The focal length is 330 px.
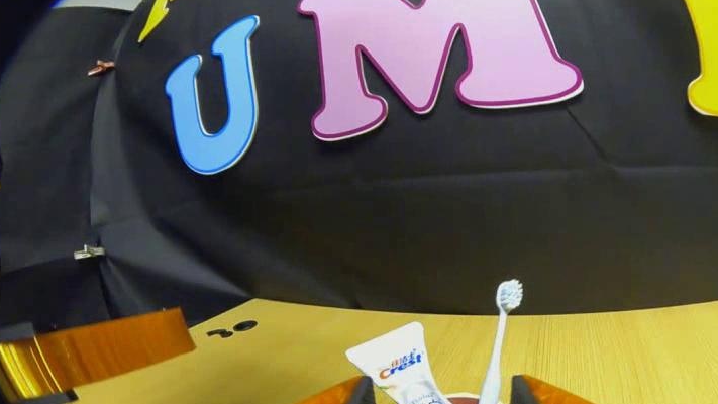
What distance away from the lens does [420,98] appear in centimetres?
37.7

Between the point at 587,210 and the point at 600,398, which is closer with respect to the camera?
the point at 600,398

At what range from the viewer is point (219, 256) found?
71.1cm

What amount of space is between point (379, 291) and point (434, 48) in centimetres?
42.0

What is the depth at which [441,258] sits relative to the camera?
0.436 m

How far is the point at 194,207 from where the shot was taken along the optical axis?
69.1 cm

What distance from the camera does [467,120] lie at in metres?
0.357

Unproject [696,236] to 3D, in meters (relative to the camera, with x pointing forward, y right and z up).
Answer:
(0.228, 0.398, -0.035)

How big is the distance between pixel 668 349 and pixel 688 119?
294 mm

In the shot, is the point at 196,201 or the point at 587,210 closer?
the point at 587,210

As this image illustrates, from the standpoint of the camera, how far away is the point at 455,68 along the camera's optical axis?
34.5 cm

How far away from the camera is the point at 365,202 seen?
1.532 ft

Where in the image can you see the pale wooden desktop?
(649, 367)

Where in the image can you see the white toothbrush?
(495, 367)

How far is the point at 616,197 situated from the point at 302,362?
473mm

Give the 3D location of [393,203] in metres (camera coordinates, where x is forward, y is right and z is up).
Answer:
(0.444, 0.047, -0.002)

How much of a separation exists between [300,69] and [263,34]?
13.0 centimetres

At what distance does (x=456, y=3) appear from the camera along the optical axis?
31.8cm

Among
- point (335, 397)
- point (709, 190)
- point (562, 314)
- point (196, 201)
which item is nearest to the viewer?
point (335, 397)
